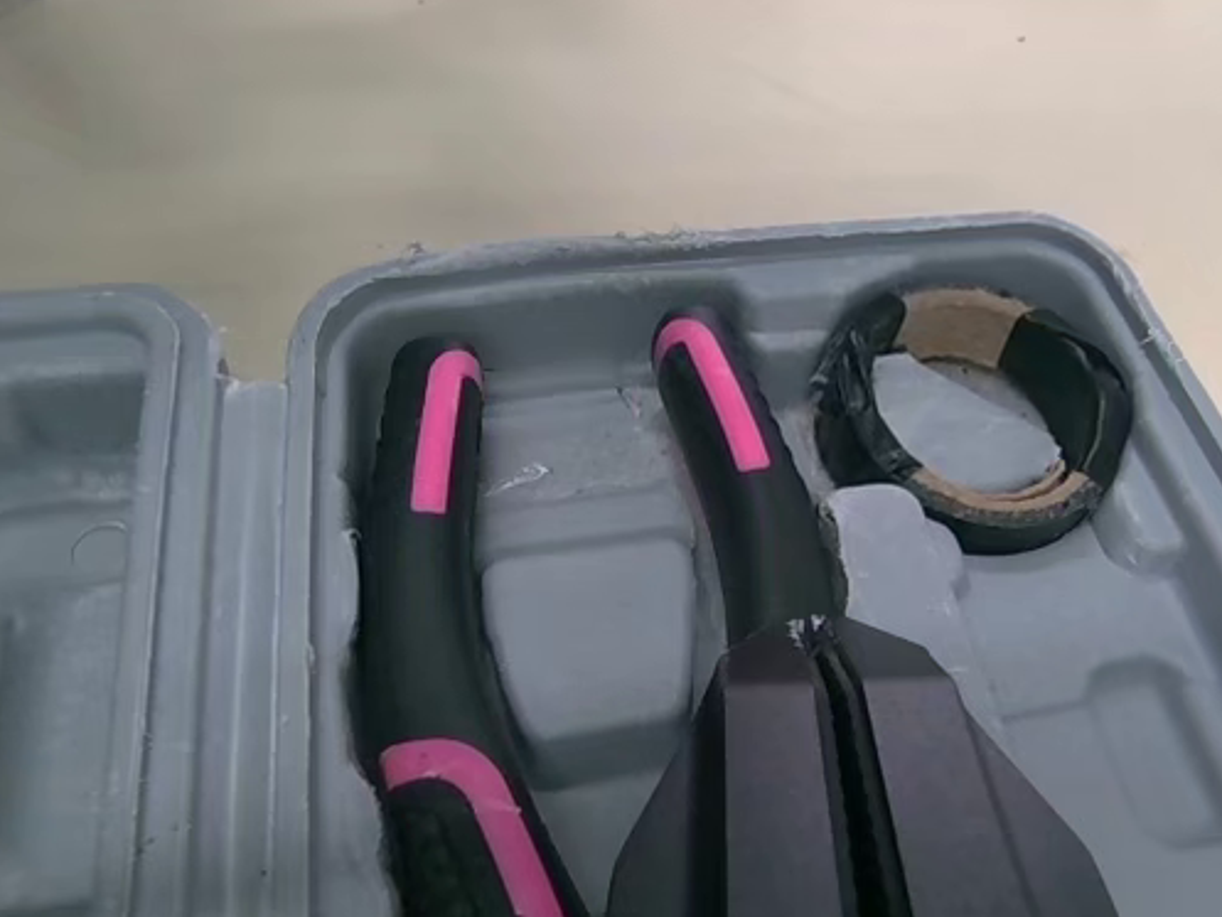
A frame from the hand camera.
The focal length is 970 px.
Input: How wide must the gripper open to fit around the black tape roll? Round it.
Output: 4 cm
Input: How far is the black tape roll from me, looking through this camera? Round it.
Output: 14 cm
